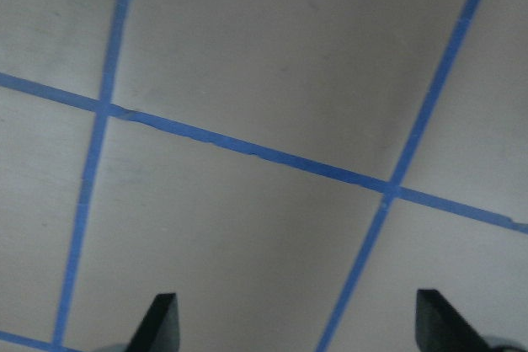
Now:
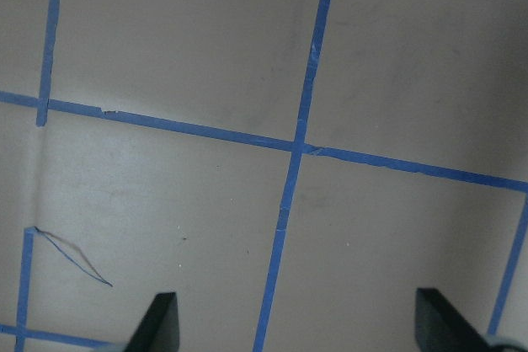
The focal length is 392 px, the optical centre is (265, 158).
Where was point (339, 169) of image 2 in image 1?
[156, 140]
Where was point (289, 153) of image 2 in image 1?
[92, 114]
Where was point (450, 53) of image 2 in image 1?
[303, 8]
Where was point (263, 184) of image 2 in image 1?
[60, 147]
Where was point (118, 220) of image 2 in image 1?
out of view
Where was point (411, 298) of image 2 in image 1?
[237, 295]
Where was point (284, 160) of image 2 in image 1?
[85, 121]
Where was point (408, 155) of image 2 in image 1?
[241, 133]
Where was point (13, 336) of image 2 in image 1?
out of view
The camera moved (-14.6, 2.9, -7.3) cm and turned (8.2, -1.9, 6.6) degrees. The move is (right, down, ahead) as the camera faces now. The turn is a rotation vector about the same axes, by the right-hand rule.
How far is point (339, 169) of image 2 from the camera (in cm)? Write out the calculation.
Match in image 1: (156, 140)
Lens distortion: small
Corrected for the turn = (156, 140) rotated by (-8.2, 1.9, -6.6) degrees = (171, 208)
Disparity in x = 171 - 339 = -168 px
Pixels from centre = 171 - 265 = -94 px
Depth = (focal length · move right - pixels from centre · move ahead) / disparity = (392 · (-14.6) - (-94) · (-7.3)) / (-168) = (-5723.2 - 686.2) / (-168) = -6409.4 / (-168) = 38.2 cm
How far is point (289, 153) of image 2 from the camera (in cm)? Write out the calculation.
Match in image 1: (92, 114)
Lens distortion: small
Corrected for the turn = (92, 114) rotated by (-8.2, 1.9, -6.6) degrees = (107, 189)
Disparity in x = 107 - 289 = -182 px
Pixels from centre = 107 - 265 = -158 px
Depth = (focal length · move right - pixels from centre · move ahead) / disparity = (392 · (-14.6) - (-158) · (-7.3)) / (-182) = (-5723.2 - 1153.4) / (-182) = -6876.6 / (-182) = 37.8 cm
